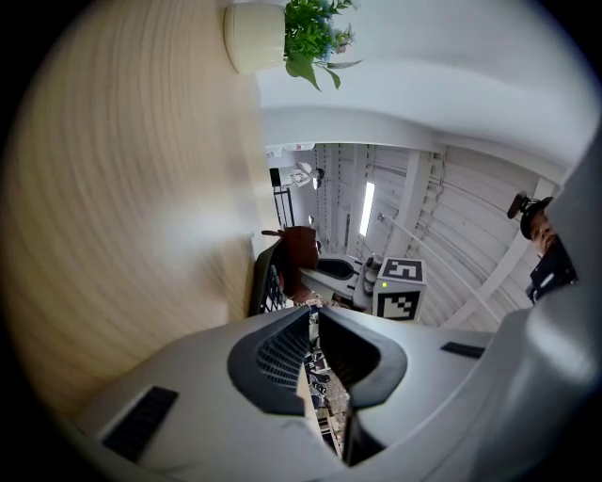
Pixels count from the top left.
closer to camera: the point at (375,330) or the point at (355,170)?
point at (375,330)
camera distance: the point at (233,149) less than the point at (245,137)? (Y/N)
Y
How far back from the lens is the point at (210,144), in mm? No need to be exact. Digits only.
95
